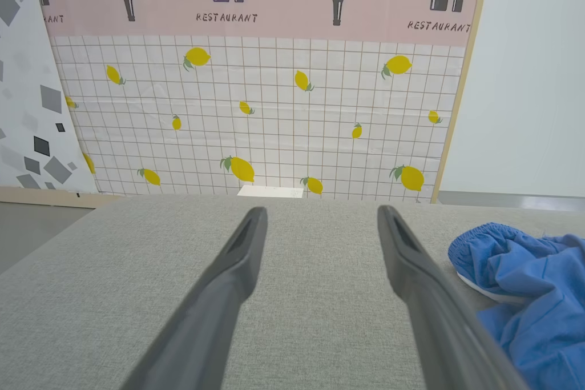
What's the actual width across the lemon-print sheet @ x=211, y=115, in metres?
0.454
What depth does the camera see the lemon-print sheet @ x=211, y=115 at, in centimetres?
88.0
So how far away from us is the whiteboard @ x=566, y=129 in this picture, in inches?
38.7
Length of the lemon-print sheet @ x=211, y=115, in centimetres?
122.8
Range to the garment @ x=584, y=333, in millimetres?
177
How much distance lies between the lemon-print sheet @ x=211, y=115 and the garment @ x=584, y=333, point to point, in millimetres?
929
